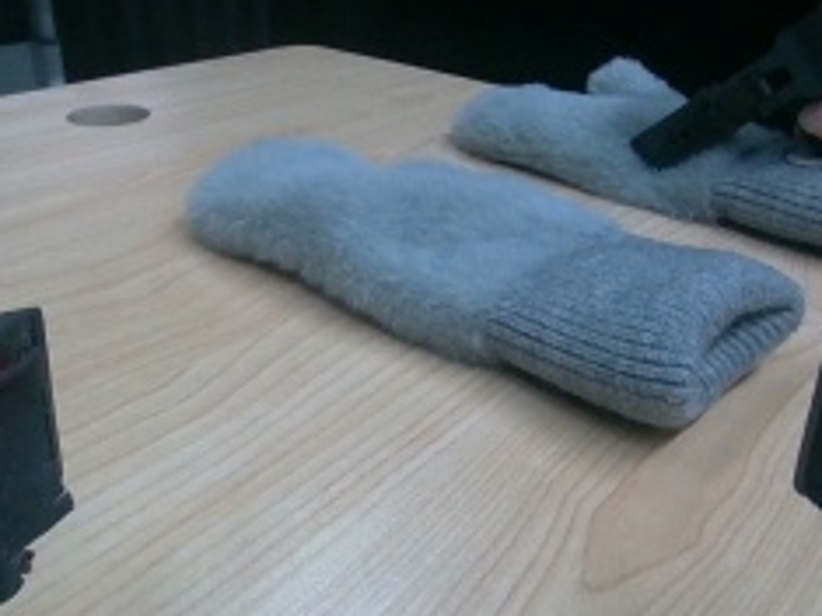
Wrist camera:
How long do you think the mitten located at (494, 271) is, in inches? Around 8.3 inches, longest side.
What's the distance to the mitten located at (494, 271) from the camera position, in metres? The camera is 0.241 metres from the mitten located at (494, 271).
